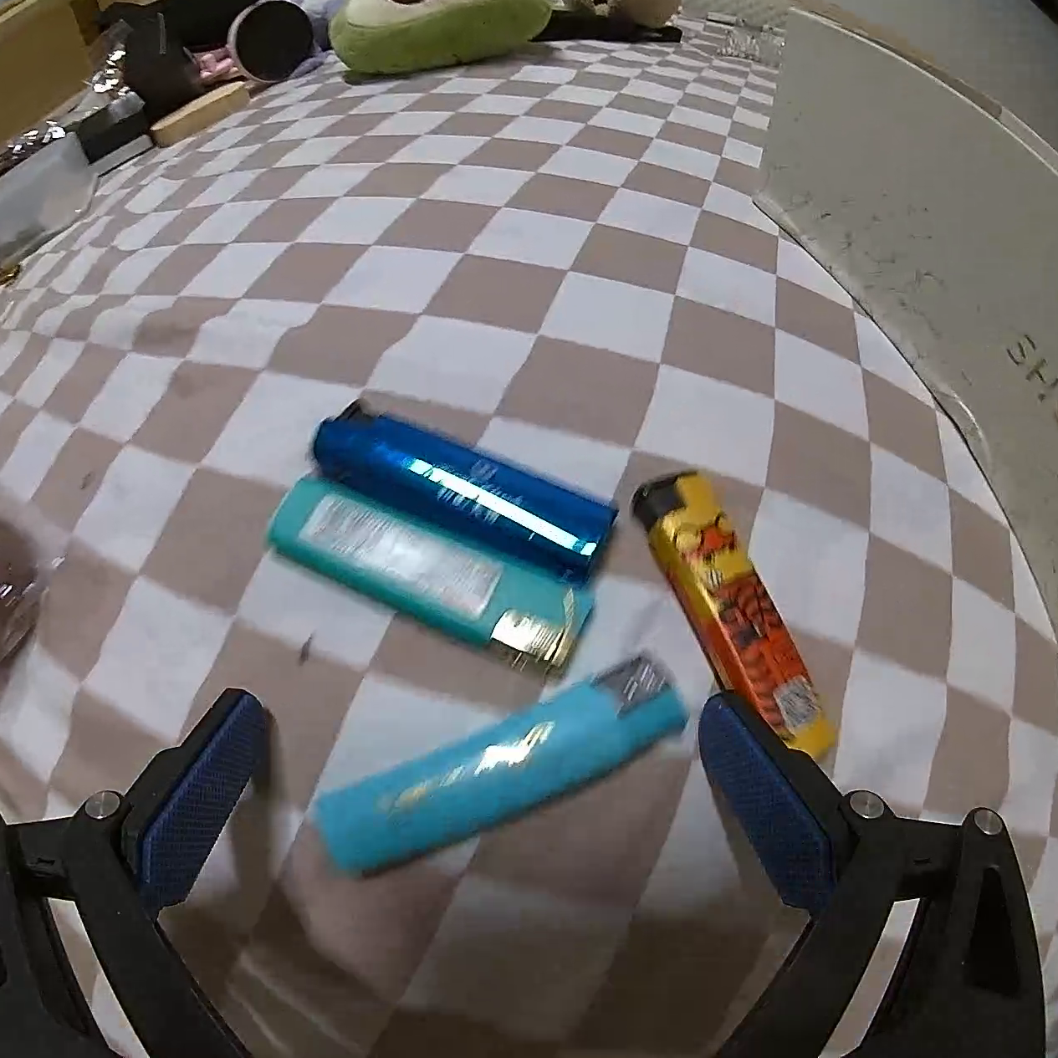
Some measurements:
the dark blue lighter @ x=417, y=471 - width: 2 centimetres
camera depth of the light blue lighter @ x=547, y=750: 10 centimetres
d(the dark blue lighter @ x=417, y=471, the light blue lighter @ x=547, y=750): 7 centimetres
